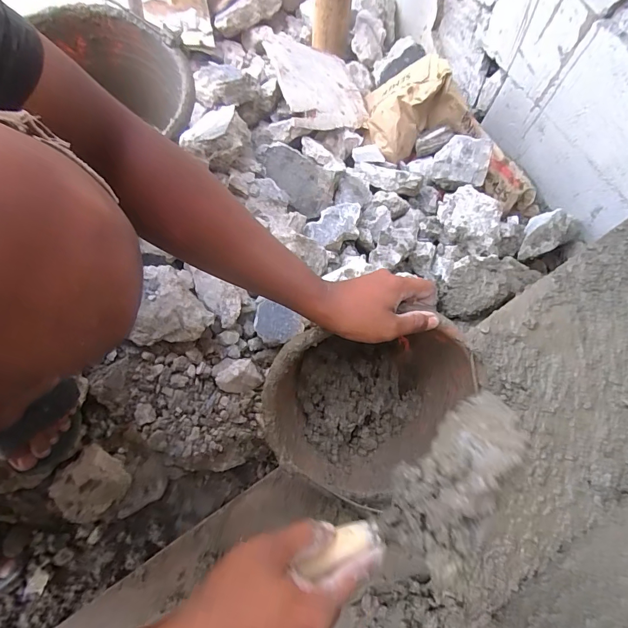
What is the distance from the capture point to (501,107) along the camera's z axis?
1.037 m

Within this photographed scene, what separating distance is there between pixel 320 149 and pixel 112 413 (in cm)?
63.2

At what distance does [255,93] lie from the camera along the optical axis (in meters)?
0.826

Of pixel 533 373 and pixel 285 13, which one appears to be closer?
pixel 533 373

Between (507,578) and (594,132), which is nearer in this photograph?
(507,578)

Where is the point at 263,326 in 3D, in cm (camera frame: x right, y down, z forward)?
(-7.6, 1.9, 60.8)

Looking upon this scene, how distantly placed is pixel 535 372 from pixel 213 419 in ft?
1.701

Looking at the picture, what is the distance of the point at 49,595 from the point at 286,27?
55.13 inches

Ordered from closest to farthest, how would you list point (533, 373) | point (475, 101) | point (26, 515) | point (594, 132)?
point (26, 515) → point (533, 373) → point (594, 132) → point (475, 101)

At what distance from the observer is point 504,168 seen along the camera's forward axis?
37.65 inches

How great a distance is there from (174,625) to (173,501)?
0.472m

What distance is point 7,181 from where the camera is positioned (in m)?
0.157

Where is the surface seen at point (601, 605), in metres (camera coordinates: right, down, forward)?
(0.327, 0.330, 0.462)

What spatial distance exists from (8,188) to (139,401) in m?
0.466

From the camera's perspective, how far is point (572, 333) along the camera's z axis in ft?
2.278

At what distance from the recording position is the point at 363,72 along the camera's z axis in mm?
1062

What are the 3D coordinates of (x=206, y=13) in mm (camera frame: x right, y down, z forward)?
(-275, -767, 1037)

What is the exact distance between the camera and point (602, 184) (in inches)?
35.55

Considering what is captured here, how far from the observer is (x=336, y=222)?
0.752 meters

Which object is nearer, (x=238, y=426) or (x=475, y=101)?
(x=238, y=426)

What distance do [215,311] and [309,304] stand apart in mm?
254

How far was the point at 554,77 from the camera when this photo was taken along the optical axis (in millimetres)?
875

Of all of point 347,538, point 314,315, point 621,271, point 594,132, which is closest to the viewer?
point 347,538
